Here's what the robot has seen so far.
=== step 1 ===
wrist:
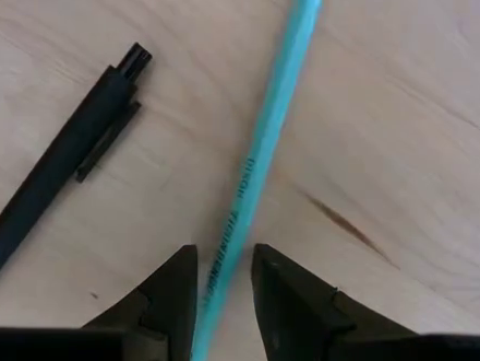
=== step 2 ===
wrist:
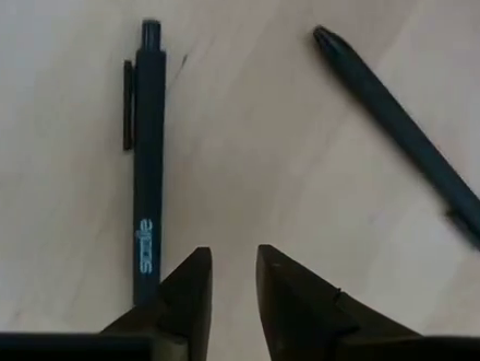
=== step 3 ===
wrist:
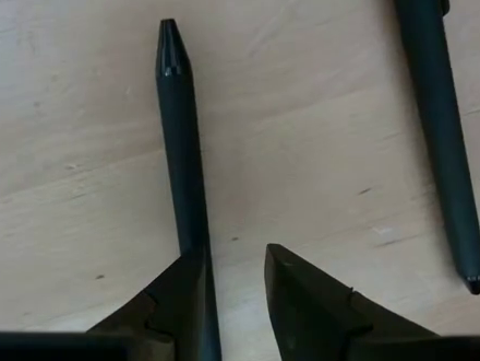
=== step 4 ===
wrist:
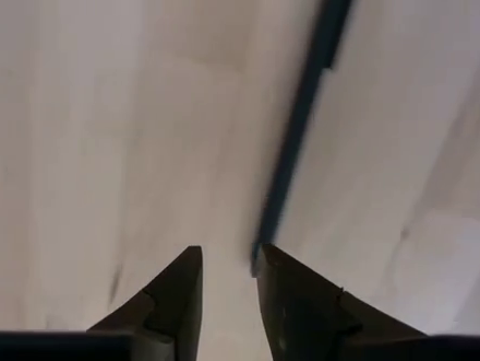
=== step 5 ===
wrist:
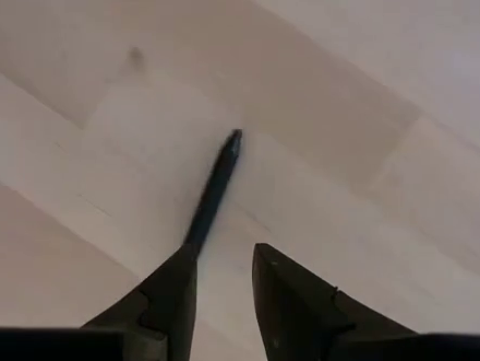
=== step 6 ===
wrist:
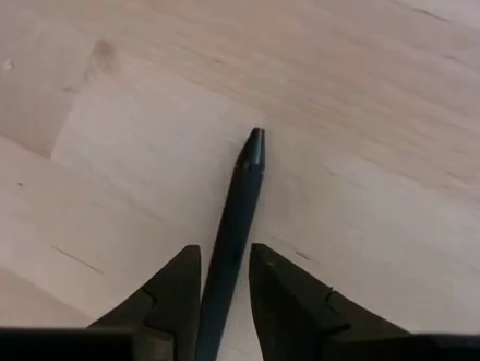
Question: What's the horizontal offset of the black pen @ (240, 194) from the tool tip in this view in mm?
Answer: 5 right

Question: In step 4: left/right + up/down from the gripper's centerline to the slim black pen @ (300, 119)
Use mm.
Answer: 38 right, 34 up

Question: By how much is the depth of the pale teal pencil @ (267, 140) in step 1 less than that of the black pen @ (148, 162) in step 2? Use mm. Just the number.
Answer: 20

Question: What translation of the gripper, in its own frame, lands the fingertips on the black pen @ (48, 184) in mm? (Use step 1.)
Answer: 55 left, 22 up, 8 forward

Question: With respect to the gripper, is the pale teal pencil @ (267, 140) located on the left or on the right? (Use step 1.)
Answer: right

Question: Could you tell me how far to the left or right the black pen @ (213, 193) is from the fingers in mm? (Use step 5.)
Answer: 1 left

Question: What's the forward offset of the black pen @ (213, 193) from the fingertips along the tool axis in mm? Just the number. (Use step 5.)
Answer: 71

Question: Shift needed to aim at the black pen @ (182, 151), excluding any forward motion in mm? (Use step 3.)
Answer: 13 left, 33 up

